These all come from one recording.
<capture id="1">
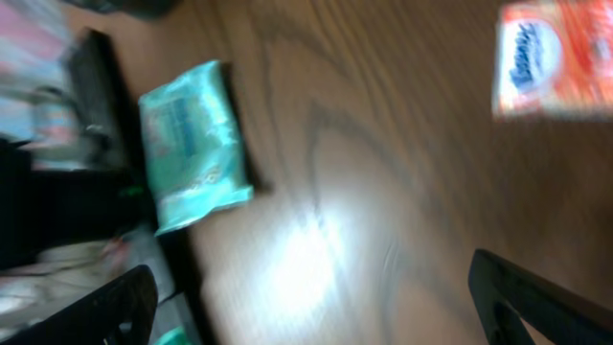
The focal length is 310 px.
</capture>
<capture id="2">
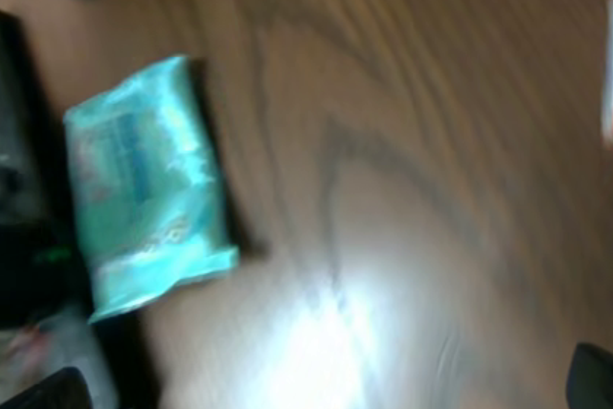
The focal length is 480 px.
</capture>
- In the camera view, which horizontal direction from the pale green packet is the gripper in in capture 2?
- Right
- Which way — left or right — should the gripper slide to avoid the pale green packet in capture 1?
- Right
